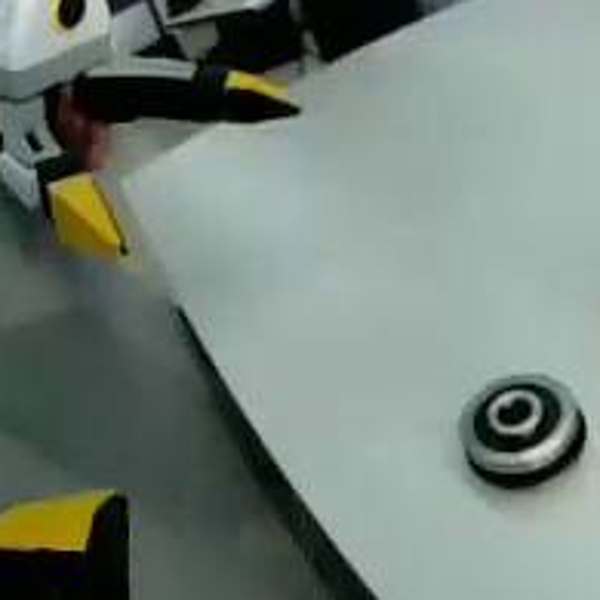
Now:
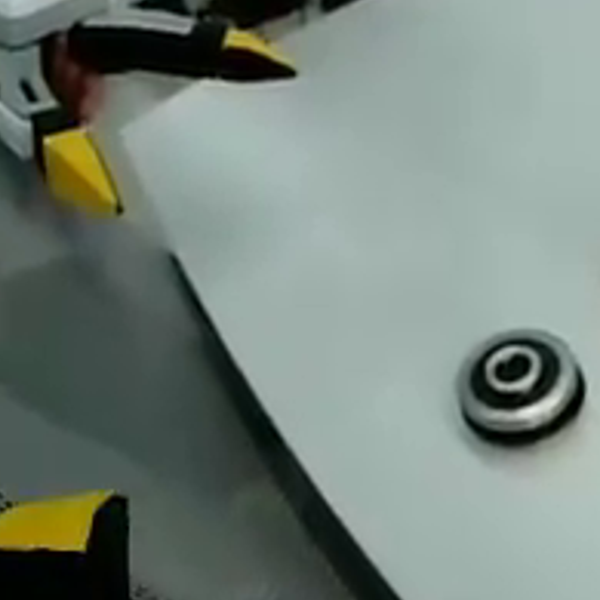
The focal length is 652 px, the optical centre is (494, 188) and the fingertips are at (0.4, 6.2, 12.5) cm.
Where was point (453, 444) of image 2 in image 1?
[458, 487]
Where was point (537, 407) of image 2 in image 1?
[539, 449]
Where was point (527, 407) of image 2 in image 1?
[529, 450]
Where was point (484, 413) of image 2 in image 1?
[488, 457]
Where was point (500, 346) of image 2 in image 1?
[501, 391]
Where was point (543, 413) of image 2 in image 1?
[544, 455]
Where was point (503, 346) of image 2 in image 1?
[504, 390]
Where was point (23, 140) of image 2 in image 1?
[28, 189]
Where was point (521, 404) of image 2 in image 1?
[523, 447]
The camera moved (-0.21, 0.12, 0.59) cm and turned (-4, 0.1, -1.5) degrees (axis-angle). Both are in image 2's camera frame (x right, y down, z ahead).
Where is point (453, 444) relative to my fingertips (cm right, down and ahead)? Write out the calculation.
Match in image 1: (458, 487)
Lens distortion: too large to triangulate
Depth ≈ 21.6 cm
Right of the camera ≈ -1.4 cm
Down from the camera ≈ 9.0 cm
From the fingertips = (right, down, depth) - fingertips = (-1.4, 9.0, 21.6) - (0.4, 6.2, 12.5) = (-1.8, 2.8, 9.1) cm
Would closing now pinch that exact spot? no
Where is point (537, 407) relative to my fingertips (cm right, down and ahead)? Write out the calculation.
Match in image 1: (539, 449)
Lens distortion: too large to triangulate
Depth ≈ 20.0 cm
Right of the camera ≈ 1.4 cm
Down from the camera ≈ 7.0 cm
From the fingertips = (right, down, depth) - fingertips = (1.4, 7.0, 20.0) - (0.4, 6.2, 12.5) = (1.0, 0.8, 7.5) cm
Would closing now pinch that exact spot? no
